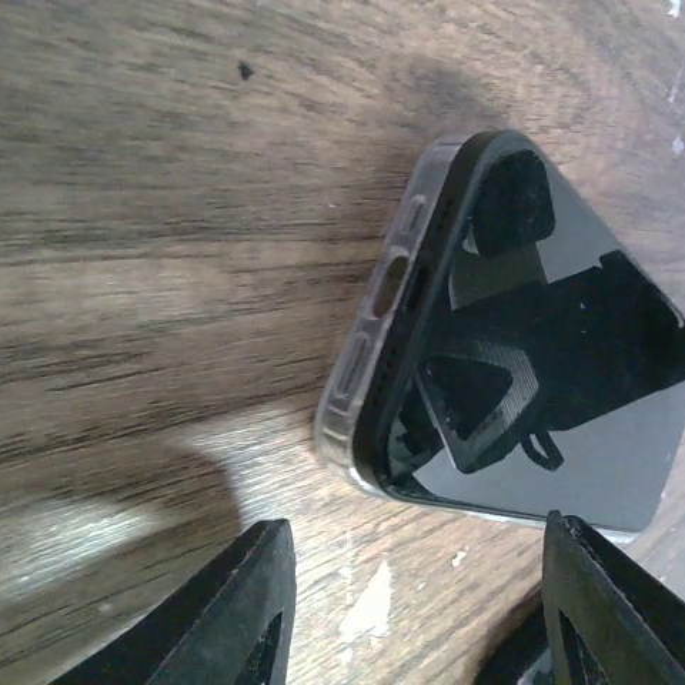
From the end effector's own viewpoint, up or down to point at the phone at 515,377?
up

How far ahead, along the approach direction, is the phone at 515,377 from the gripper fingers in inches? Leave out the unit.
1.2

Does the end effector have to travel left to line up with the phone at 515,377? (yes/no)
No.

